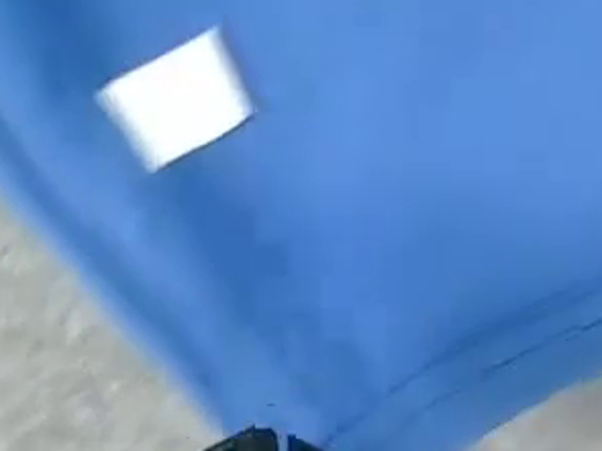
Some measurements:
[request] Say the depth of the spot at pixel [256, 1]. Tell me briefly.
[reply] It's about 15.2 centimeters away.
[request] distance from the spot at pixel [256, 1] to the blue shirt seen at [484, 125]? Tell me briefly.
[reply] Approximately 4.3 centimeters.
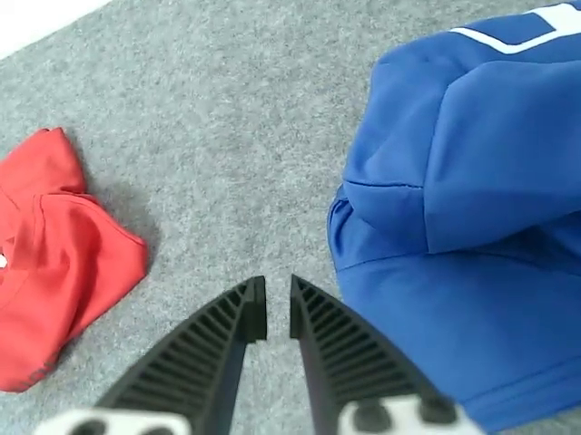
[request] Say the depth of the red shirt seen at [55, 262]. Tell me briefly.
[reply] It's about 29.4 centimeters away.
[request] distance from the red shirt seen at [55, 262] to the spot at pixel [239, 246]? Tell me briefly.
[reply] Approximately 13.3 centimeters.
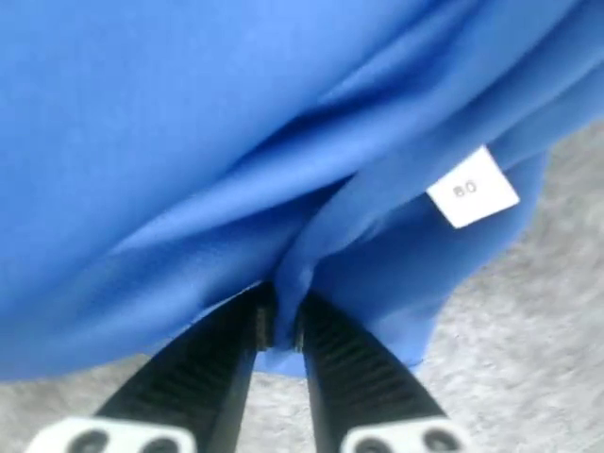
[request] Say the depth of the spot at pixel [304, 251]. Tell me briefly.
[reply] It's about 11.1 centimeters away.
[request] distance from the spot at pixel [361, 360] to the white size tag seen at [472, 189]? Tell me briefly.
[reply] Approximately 4.8 centimeters.
